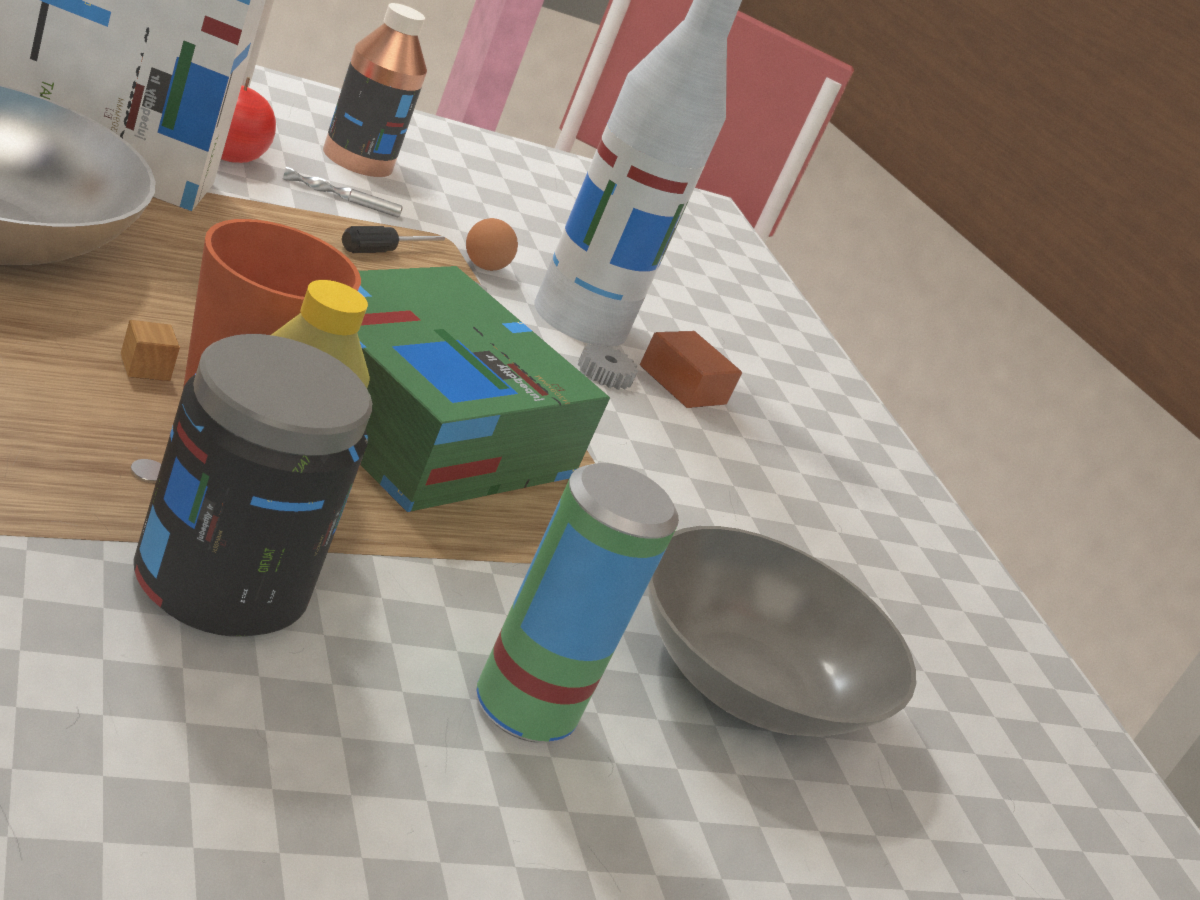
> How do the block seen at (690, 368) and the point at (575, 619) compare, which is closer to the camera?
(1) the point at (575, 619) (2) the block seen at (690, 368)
1
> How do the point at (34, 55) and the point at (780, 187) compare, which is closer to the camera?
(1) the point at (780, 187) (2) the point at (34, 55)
2
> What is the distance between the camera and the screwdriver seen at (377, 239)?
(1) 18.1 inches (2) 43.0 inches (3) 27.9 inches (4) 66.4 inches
2
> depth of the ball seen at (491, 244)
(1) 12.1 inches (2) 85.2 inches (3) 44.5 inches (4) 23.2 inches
3
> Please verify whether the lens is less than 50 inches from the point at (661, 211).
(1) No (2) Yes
2
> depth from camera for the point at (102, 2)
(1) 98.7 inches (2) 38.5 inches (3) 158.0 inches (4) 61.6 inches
2
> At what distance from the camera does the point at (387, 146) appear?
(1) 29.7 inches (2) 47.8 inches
2
